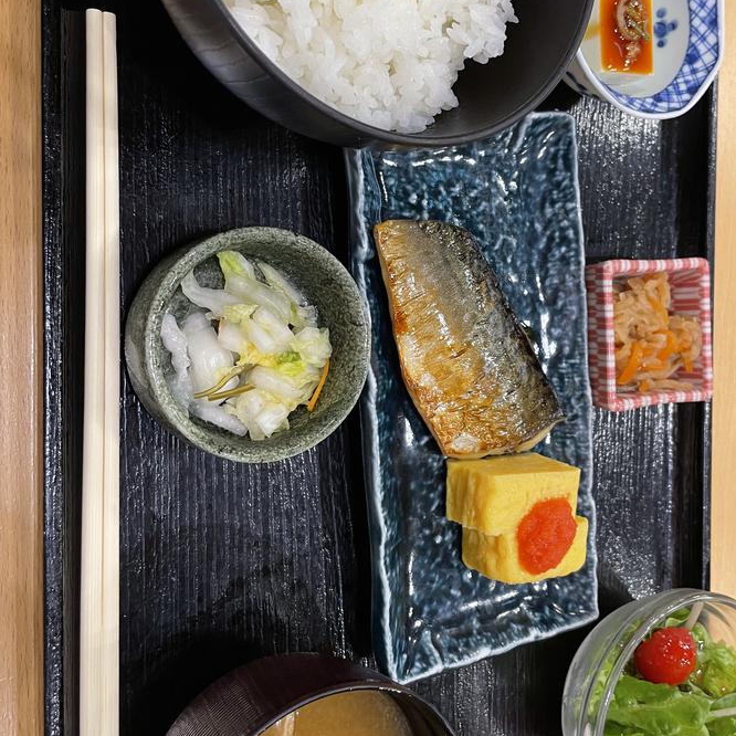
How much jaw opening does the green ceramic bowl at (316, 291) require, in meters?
Roughly 0.061 meters.

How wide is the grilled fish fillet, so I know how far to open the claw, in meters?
Roughly 0.034 meters.

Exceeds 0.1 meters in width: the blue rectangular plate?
No.

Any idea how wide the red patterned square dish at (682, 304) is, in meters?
Roughly 0.045 meters.

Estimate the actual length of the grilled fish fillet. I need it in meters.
Roughly 0.072 meters.

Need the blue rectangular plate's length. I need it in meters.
Roughly 0.150 meters.

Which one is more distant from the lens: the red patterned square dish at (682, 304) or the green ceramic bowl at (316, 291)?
The red patterned square dish.

